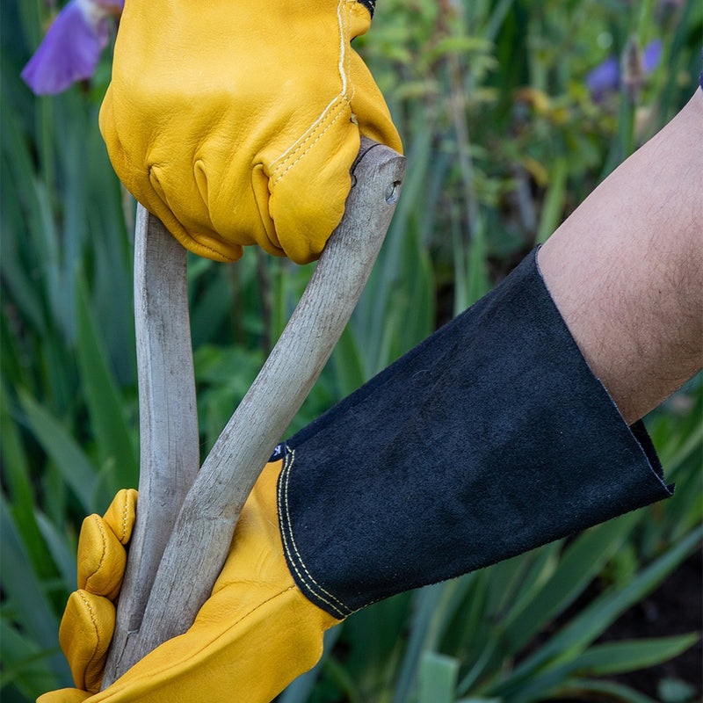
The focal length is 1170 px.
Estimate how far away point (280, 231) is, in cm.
49.7
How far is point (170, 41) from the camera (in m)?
0.490
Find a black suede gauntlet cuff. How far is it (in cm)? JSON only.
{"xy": [460, 455], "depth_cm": 50.7}
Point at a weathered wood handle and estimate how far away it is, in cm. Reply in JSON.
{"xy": [265, 412], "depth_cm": 51.9}
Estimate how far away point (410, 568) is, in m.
0.525
